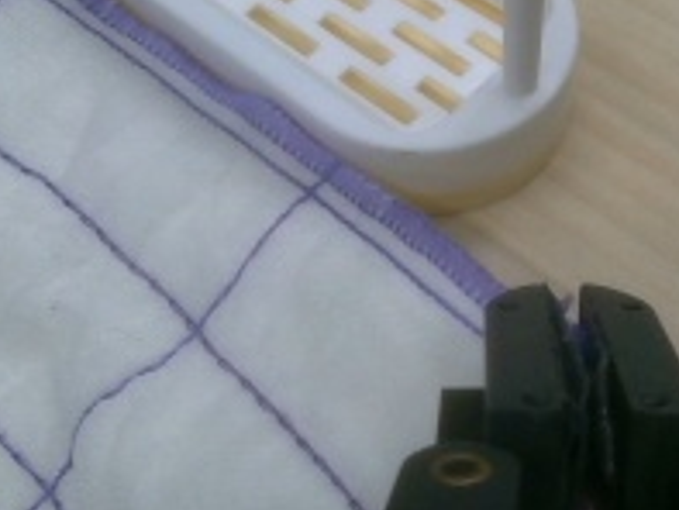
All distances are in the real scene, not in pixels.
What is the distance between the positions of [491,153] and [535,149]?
0.57 inches

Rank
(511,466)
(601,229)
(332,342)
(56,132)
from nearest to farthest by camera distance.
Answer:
(511,466) < (332,342) < (601,229) < (56,132)

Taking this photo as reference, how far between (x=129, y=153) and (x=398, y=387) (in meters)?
0.084

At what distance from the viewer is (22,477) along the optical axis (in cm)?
16.3

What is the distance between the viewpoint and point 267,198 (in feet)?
0.541

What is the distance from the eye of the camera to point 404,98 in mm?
174

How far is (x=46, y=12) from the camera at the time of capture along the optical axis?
0.195 metres

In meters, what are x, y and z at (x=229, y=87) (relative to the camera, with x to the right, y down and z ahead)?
(-0.023, -0.037, 0.178)

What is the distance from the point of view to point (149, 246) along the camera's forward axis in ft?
0.555

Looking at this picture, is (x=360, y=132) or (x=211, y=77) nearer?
(x=360, y=132)

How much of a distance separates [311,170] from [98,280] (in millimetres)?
50

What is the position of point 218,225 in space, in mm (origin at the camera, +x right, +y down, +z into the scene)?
(-24, -6, 166)

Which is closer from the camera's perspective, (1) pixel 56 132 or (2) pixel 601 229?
(2) pixel 601 229

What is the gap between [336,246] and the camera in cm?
15.4

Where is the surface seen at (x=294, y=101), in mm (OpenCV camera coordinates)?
(-8, -32, 164)

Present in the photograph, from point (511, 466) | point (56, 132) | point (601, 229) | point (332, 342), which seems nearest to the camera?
point (511, 466)

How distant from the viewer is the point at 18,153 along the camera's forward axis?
0.186m

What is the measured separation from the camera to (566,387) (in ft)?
0.275

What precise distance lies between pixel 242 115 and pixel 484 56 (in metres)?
0.057

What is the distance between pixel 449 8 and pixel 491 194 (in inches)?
1.96

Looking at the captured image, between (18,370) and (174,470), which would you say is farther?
(18,370)

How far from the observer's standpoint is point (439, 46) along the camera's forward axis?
7.06 inches
